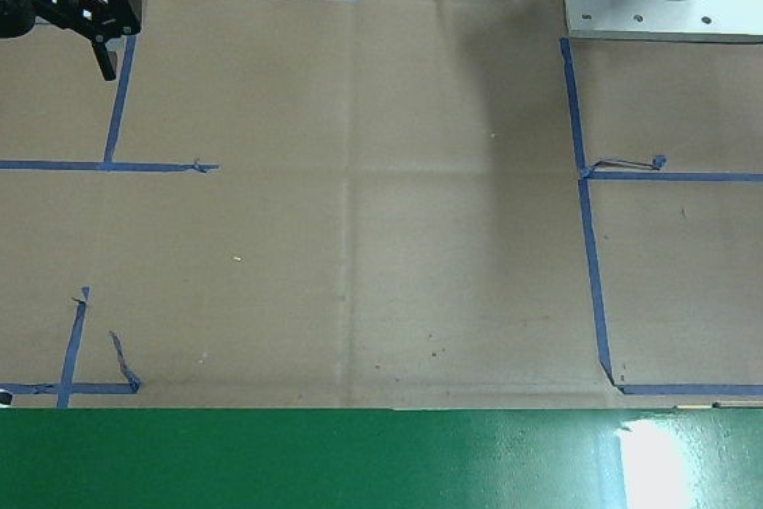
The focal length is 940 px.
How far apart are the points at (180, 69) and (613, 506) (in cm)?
64.6
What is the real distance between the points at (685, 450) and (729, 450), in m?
0.037
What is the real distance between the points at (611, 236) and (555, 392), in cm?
18.1
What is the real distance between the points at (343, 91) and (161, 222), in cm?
24.5
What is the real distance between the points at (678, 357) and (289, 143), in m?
0.449
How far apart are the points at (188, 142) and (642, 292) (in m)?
0.489
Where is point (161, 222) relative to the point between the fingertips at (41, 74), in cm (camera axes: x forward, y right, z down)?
31.0, -0.6, 8.9
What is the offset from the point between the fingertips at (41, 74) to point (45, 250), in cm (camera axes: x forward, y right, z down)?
28.6, -11.2, 11.7
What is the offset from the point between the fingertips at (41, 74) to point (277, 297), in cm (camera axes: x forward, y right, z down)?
27.4, 11.4, 16.2
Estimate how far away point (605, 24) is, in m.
1.082
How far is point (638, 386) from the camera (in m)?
0.870
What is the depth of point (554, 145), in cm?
100.1
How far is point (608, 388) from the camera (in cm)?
86.8
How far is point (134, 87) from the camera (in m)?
1.019
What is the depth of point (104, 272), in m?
0.905
